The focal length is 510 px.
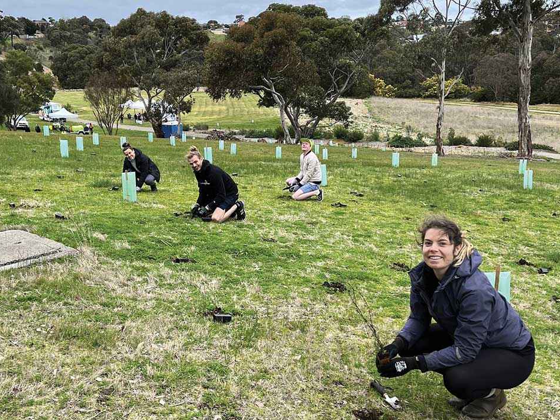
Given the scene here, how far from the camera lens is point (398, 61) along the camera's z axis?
37.8 meters

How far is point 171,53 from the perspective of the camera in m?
49.5

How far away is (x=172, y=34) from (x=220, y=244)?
4589 centimetres

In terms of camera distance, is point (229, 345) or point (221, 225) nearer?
point (229, 345)

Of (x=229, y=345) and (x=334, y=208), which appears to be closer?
(x=229, y=345)

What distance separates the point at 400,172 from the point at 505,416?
1471cm

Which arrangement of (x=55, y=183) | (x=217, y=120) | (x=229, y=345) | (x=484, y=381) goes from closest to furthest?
(x=484, y=381)
(x=229, y=345)
(x=55, y=183)
(x=217, y=120)

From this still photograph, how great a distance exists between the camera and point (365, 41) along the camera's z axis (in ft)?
134

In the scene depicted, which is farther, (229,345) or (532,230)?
(532,230)

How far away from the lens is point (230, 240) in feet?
24.9

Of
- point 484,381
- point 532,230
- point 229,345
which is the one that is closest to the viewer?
point 484,381

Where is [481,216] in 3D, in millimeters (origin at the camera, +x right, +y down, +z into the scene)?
(4229, 143, 10803)

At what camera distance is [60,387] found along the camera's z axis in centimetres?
358

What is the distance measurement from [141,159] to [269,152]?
14.3m

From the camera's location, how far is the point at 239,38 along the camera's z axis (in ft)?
120

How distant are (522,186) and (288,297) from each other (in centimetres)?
1158

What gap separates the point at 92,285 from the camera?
17.7ft

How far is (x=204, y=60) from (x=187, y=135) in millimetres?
10431

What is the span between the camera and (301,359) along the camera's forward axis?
4.28m

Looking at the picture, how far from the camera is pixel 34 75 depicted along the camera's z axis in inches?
2315

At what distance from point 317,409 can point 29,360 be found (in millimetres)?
2184

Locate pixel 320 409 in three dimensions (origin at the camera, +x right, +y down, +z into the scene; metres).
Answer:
(0.29, 1.42, 3.64)

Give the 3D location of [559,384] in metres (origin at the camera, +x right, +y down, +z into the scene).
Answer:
(2.25, 1.41, 4.15)
